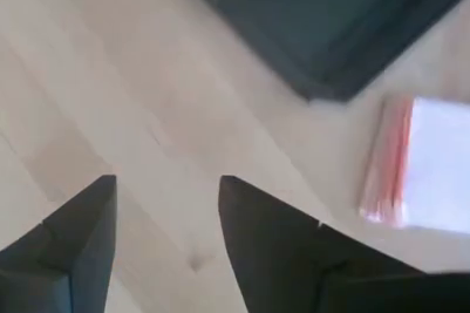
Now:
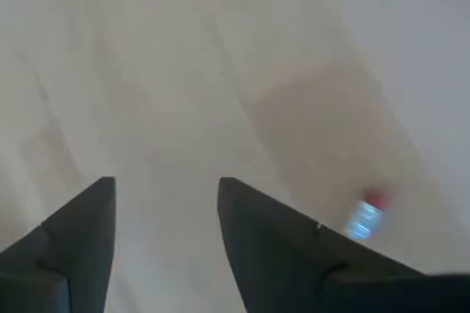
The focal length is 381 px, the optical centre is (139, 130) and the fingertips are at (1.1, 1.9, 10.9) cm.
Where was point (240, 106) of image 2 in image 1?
[21, 163]
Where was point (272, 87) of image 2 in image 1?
[37, 150]
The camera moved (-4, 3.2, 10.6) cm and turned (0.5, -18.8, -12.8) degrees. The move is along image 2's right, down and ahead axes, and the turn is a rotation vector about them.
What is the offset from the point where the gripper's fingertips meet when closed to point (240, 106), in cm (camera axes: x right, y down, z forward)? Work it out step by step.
Same point in image 1: (21, 163)
Lens distortion: small
Corrected for the turn = (21, 163) rotated by (-0.5, 18.8, 12.8) degrees = (144, 153)
Disparity in x = 144 - 240 = -96 px
Pixels from centre = 144 - 139 = 5 px
Depth = (focal length * move right - pixels from centre * move ahead) / disparity = (381 * (-4) - 5 * 10.6) / (-96) = (-1524 - 53) / (-96) = -1577 / (-96) = 16.4 cm
Right of the camera = (x - centre x) * depth / focal length = (240 - 139) * 16.4 / 381 = 4.3 cm
Down from the camera = (y - centre y) * depth / focal length = (106 - 130) * 16.4 / 381 = -1.0 cm
From the fingertips = (right, down, depth) - fingertips = (4.3, -1.0, 16.4) - (1.1, 1.9, 10.9) = (3.2, -2.9, 5.5) cm
Between the fingers? no
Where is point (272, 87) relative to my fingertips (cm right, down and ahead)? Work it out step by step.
Same point in image 1: (37, 150)
Lens distortion: small
Corrected for the turn = (37, 150) rotated by (-0.5, 18.8, 12.8) degrees = (161, 144)
Disparity in x = 161 - 272 = -111 px
Pixels from centre = 161 - 139 = 22 px
Depth = (focal length * move right - pixels from centre * move ahead) / disparity = (381 * (-4) - 22 * 10.6) / (-111) = (-1524 - 233.2) / (-111) = -1757.2 / (-111) = 15.8 cm
Right of the camera = (x - centre x) * depth / focal length = (272 - 139) * 15.8 / 381 = 5.5 cm
Down from the camera = (y - centre y) * depth / focal length = (87 - 130) * 15.8 / 381 = -1.8 cm
From the fingertips = (right, down, depth) - fingertips = (5.5, -1.8, 15.8) - (1.1, 1.9, 10.9) = (4.4, -3.7, 4.9) cm
Between the fingers? no
